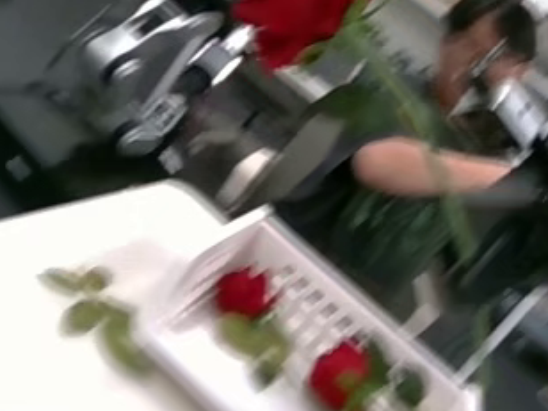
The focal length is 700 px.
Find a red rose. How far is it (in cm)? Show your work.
Position in the image: (241, 290)
Edge pixels: (216, 287), (277, 299)
Apparent span = √((277 − 216)² + (299 − 287)²) = 62 px
Actual span ≈ 7.7 cm
Distance = focal length × actual span / apparent span = 700 × 7.7 / 62 = 86.9 cm
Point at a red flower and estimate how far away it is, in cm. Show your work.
Position in the image: (338, 374)
Edge pixels: (318, 398), (360, 345)
Apparent span = √((360 − 318)² + (398 − 345)²) = 68 px
Actual span ≈ 8.1 cm
Distance = focal length × actual span / apparent span = 700 × 8.1 / 68 = 83.4 cm
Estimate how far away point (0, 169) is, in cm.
223.7
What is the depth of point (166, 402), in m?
0.682
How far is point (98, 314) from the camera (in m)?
0.728
